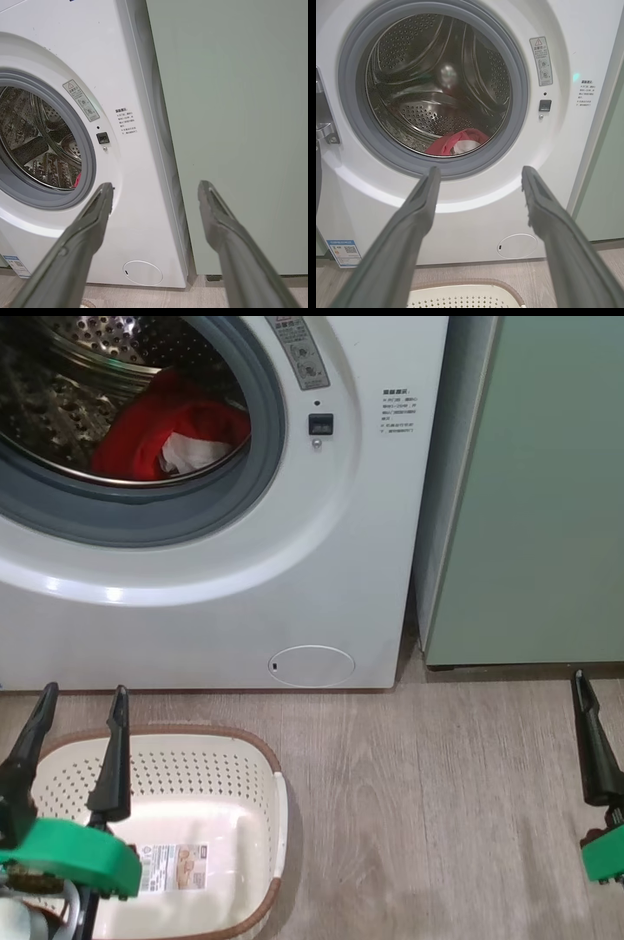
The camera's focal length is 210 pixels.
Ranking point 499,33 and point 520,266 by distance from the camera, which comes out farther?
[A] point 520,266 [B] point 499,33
[A] point 520,266
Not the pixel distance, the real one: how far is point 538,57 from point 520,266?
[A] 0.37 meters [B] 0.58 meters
[B] 0.58 meters
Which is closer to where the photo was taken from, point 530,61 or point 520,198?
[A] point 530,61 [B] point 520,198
[A] point 530,61
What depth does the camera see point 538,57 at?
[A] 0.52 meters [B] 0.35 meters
[B] 0.35 meters
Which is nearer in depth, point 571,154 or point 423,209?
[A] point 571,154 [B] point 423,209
[B] point 423,209
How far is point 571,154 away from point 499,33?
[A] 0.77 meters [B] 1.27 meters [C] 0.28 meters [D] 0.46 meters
[C] 0.28 meters
